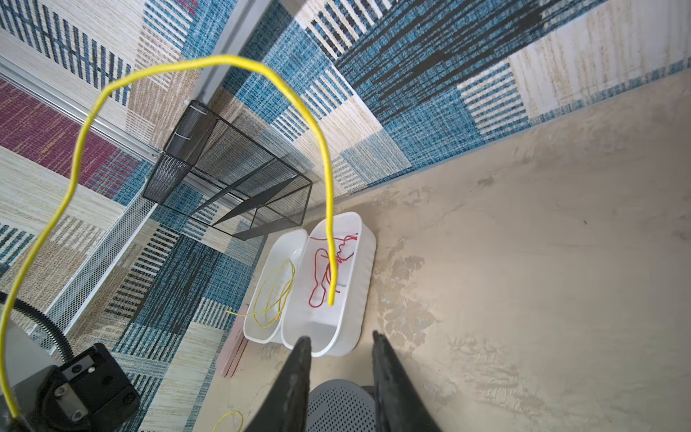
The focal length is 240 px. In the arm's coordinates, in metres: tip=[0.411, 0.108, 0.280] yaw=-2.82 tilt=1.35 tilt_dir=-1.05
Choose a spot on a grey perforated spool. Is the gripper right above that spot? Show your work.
Grey perforated spool: at (342, 405)
Where the gripper would land: (527, 427)
Gap right in the image ≈ -0.176 m
Gap up in the image ≈ 0.030 m
Image right, in the arm's axes = (cos(yaw), sin(yaw)) = (cos(-2.82), sin(-2.82)) = (-0.949, -0.316)
Image up, in the arm's axes = (-sin(yaw), cos(yaw)) = (0.316, -0.949)
Move = gap right × image right + gap up × image up = -0.176 × (-0.949, -0.316) + 0.030 × (0.316, -0.949) = (0.177, 0.027) m
Goal = tip + move = (0.411, 0.108) + (0.177, 0.027) = (0.588, 0.135) m
Length of the move = √(0.177² + 0.027²) = 0.179 m
Lined up (within 0.02 m)? 0.179 ≥ 0.02, so no
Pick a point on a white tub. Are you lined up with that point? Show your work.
White tub: at (339, 327)
Where the gripper would land: (527, 427)
Gap right in the image ≈ -0.178 m
Gap up in the image ≈ 0.120 m
Image right, in the arm's axes = (cos(yaw), sin(yaw)) = (cos(-2.82), sin(-2.82)) = (-0.949, -0.316)
Image up, in the arm's axes = (-sin(yaw), cos(yaw)) = (0.316, -0.949)
Move = gap right × image right + gap up × image up = -0.178 × (-0.949, -0.316) + 0.120 × (0.316, -0.949) = (0.207, -0.058) m
Goal = tip + move = (0.411, 0.108) + (0.207, -0.058) = (0.618, 0.050) m
Length of the move = √(0.207² + (-0.058)²) = 0.215 m
Lined up (within 0.02 m)? 0.215 ≥ 0.02, so no
